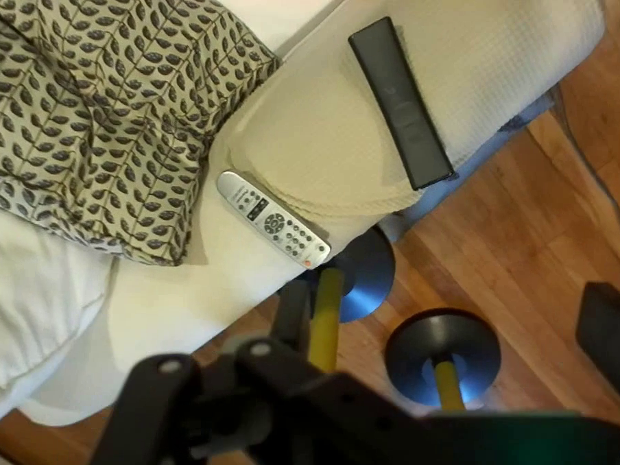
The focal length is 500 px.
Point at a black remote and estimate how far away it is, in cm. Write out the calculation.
Position in the image: (375, 43)
Opposite edges: (368, 26), (435, 182)
Size in the image = √((435 - 368)² + (182 - 26)²) = 170 px
True size ≈ 18.7 cm
Depth = focal length × true size / size in the image = 500 × 18.7 / 170 = 55.0 cm
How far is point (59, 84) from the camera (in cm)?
61.3
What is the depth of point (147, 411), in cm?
9.4
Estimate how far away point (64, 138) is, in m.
0.61
